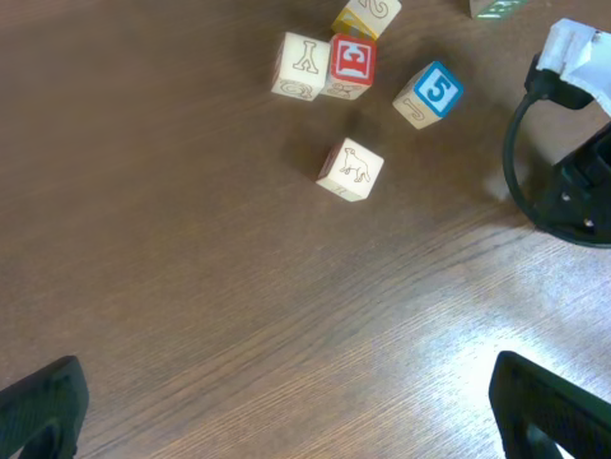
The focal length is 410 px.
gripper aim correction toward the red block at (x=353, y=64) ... 1.6 inches to the right, 2.0 inches up
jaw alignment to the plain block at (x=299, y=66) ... 0.2 inches to the right, 2.0 inches up
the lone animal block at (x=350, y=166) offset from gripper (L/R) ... 1.5 inches to the right
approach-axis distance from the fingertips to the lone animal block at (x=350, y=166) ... 7.4 inches
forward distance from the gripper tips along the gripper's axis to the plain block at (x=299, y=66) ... 8.3 inches
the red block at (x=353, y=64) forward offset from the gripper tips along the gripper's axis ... 8.7 inches
